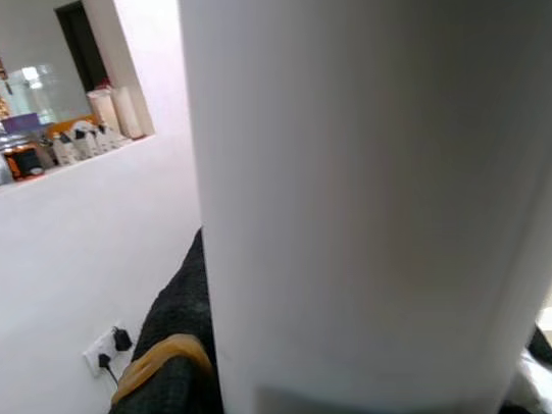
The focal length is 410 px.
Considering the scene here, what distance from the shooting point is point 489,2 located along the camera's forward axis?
4.3 centimetres

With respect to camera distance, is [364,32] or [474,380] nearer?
[364,32]

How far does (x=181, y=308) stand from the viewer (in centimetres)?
8.0

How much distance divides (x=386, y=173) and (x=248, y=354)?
0.040 metres

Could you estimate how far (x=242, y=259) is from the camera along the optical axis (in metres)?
0.065

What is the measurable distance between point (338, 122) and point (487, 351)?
1.75 inches

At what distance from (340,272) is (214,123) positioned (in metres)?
0.028

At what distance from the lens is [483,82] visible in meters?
0.046

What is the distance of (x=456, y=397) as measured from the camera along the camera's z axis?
66 millimetres

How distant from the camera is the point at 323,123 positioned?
0.051 meters

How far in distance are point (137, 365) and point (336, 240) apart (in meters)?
0.045

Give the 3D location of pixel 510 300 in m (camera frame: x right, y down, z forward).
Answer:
(0.035, 0.014, 0.061)

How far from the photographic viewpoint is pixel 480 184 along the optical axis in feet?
0.166

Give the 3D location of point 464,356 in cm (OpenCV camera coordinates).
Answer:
(2.9, 2.3, 6.3)

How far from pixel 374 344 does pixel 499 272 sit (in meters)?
0.021

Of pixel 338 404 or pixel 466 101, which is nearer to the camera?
pixel 466 101

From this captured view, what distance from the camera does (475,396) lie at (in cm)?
6.8

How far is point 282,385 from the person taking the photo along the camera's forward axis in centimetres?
7.0

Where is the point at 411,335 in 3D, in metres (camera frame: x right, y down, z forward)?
(0.020, 0.019, 0.061)
